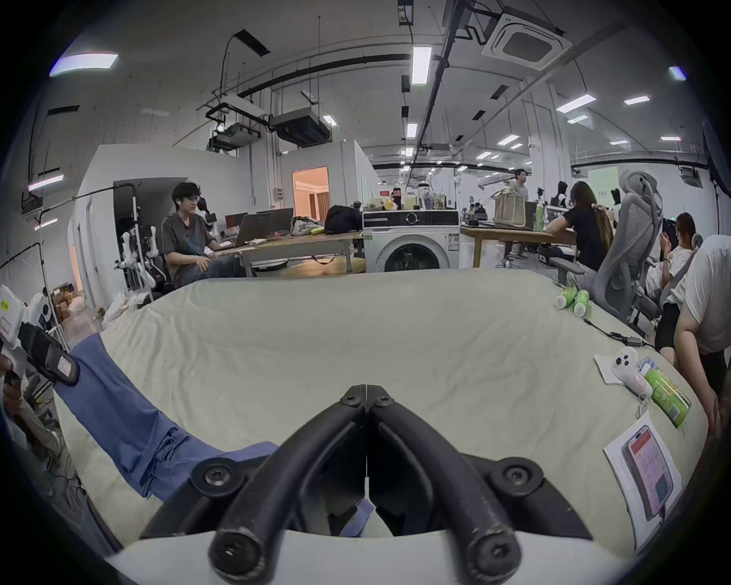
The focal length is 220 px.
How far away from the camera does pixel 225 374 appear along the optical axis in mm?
348

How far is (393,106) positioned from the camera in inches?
212.93

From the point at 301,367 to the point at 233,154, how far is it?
22.759 feet

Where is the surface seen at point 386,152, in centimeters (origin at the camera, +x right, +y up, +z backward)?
(73.3, 491.8, -657.6)

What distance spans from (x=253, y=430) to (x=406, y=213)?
1224 mm

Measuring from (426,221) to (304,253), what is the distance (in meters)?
0.737

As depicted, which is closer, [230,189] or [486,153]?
[230,189]

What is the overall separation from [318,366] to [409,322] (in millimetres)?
247

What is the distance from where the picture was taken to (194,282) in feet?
3.500

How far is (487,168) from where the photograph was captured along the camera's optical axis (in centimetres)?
609.4

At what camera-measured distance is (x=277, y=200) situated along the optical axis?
219.16 inches

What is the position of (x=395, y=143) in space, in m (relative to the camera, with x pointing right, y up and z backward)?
(1.029, 5.209, -6.329)

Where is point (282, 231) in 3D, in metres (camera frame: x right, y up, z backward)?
(-0.593, 0.438, -1.443)

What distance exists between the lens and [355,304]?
641 mm

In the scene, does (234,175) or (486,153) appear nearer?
(234,175)

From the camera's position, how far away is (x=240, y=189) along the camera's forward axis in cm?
484.0

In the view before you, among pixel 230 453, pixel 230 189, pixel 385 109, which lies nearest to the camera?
pixel 230 453

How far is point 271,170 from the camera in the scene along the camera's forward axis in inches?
201.73

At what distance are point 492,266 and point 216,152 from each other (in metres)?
6.979

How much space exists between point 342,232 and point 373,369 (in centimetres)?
99.6

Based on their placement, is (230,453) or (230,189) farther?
(230,189)

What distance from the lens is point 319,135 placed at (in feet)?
15.475

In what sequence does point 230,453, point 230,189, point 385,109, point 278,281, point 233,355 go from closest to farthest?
point 230,453 → point 233,355 → point 278,281 → point 230,189 → point 385,109
